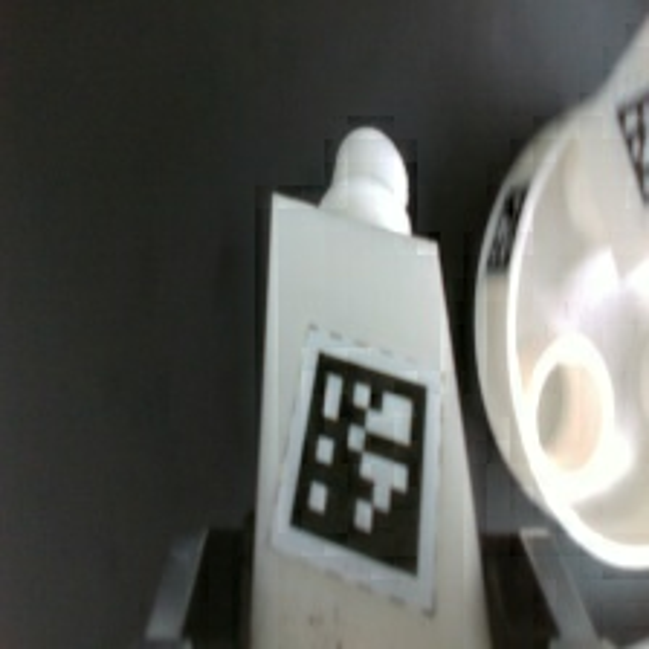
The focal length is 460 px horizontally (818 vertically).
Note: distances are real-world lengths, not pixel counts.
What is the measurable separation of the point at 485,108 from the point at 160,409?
150mm

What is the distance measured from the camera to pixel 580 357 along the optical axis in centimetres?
16.5

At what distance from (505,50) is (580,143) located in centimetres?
4.1

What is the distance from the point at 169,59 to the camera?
18.2cm

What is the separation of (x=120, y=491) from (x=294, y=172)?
0.333 ft

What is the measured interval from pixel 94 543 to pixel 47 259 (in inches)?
2.63

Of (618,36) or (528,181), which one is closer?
(528,181)

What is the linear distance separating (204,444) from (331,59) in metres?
0.103

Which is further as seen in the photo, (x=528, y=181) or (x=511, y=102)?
(x=511, y=102)

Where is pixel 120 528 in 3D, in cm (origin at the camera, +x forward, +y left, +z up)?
(18.7, 8.5, -4.8)

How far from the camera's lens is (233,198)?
185mm

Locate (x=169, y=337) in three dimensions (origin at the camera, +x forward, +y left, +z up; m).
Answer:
(0.185, 0.065, -0.004)

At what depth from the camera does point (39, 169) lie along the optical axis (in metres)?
0.180

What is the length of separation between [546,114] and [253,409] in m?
0.140

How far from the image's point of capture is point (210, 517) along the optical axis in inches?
7.45

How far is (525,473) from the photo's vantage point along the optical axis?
17.5 centimetres

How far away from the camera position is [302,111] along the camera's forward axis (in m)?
0.185

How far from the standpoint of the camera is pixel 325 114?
0.610ft

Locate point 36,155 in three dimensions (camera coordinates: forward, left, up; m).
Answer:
(0.180, 0.115, 0.036)

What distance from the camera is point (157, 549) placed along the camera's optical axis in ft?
0.619
